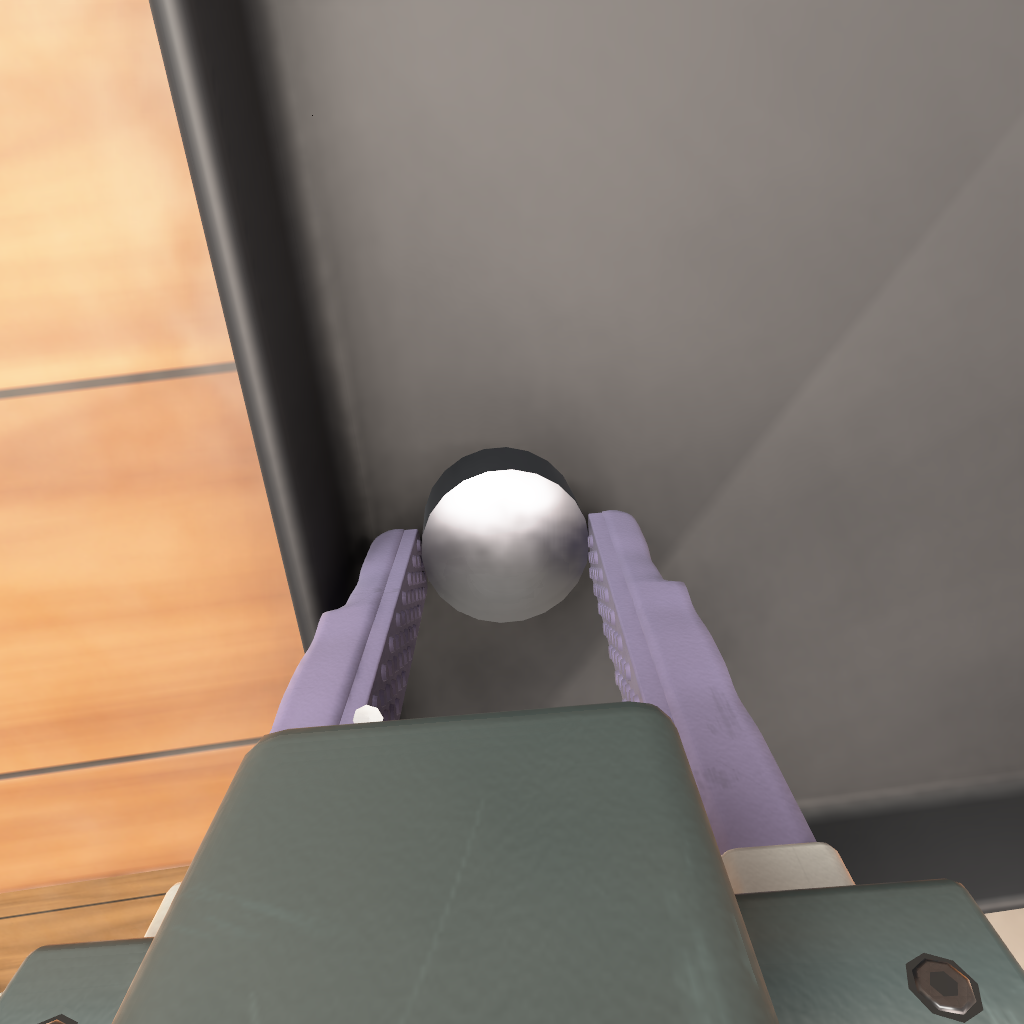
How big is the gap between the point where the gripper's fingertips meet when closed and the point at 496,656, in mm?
41

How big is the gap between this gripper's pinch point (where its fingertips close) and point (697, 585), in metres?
0.059

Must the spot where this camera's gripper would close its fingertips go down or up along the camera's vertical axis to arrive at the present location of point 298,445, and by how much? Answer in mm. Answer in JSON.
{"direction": "up", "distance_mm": 23}

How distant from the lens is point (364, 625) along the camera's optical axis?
0.124 meters

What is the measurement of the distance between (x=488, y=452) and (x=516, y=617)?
41 millimetres

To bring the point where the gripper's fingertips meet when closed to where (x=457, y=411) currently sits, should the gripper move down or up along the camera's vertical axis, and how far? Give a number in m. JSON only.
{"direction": "up", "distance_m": 0.034}

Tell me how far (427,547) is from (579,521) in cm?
3.6

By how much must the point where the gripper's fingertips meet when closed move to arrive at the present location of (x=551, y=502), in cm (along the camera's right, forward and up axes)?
(1.1, -1.2, 1.2)

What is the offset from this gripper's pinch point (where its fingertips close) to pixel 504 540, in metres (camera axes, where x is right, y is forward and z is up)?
(0.000, -0.012, 0.003)

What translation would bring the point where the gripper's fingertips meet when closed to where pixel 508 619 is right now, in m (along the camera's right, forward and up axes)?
(0.001, 0.000, -0.017)

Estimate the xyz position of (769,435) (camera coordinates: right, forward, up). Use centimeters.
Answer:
(6.6, 17.6, 2.0)

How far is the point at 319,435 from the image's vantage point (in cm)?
15.6

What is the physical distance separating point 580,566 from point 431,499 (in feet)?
0.130

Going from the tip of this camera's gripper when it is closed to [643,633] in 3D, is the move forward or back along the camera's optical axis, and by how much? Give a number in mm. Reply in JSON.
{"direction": "back", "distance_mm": 54}

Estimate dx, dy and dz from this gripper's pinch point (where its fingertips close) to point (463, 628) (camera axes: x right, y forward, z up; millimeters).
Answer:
(-12, 21, -23)

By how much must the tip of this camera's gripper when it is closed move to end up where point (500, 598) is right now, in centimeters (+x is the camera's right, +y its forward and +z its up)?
(-0.1, -0.6, -1.1)

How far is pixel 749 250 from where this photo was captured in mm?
158

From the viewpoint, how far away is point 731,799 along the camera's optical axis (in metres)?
0.079

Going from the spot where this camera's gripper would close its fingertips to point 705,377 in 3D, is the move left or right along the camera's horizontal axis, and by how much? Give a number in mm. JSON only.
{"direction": "right", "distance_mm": 49}

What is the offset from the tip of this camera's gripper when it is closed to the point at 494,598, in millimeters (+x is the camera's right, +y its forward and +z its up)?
(-3, -6, -11)
